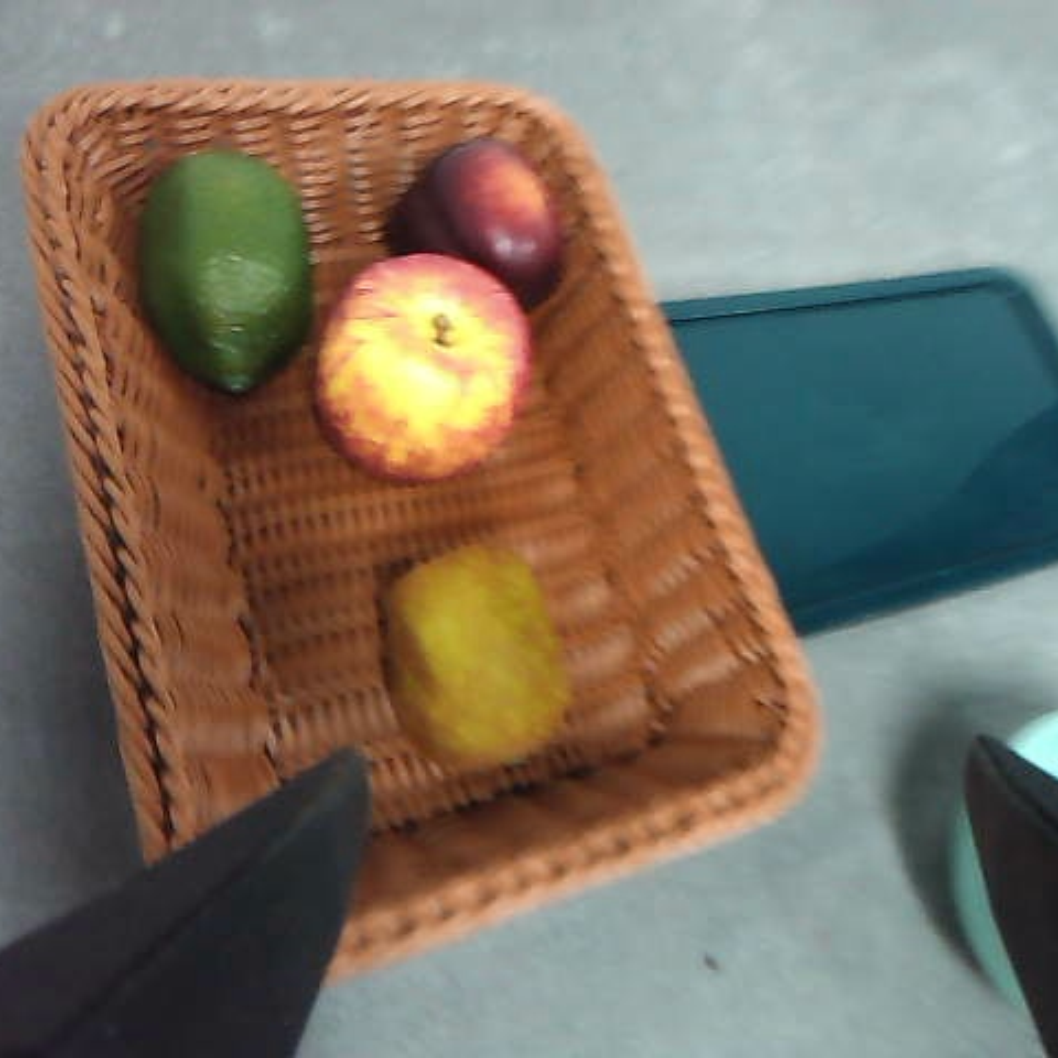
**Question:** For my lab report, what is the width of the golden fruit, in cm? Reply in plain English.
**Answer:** For the golden fruit, the width is 5.4 centimetres.

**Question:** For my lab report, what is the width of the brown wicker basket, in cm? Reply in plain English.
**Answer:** For the brown wicker basket, the width is 20.1 centimetres.

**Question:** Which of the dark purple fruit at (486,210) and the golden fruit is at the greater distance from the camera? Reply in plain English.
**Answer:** From the camera's viewpoint, the farther of the dark purple fruit at (486,210) and the golden fruit is the dark purple fruit.

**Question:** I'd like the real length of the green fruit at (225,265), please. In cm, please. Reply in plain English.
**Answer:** The actual length of the green fruit at (225,265) is close to 8.1 centimetres.

